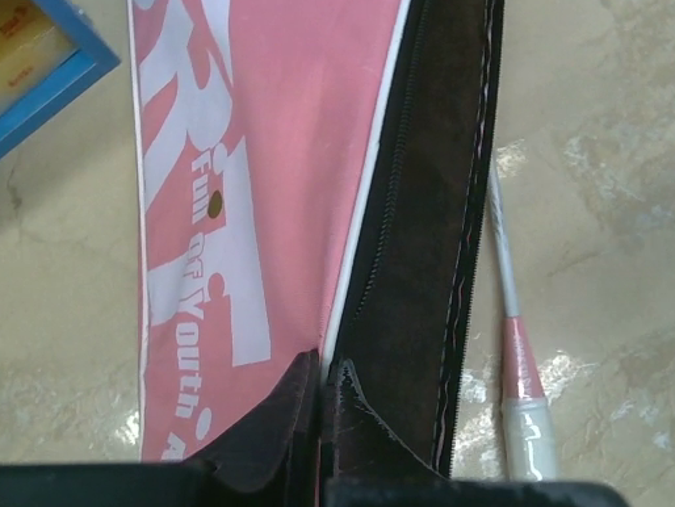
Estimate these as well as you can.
distance from camera to point (19, 86)?
=> 30.6 centimetres.
If I drew a straight line from point (309, 172) to point (486, 377), how long would it be?
=> 19.1 centimetres.
Compute the depth of point (523, 116) in camera coordinates.
=> 30.9 centimetres.
Quick one: depth of point (214, 121)?
=> 23.6 centimetres.
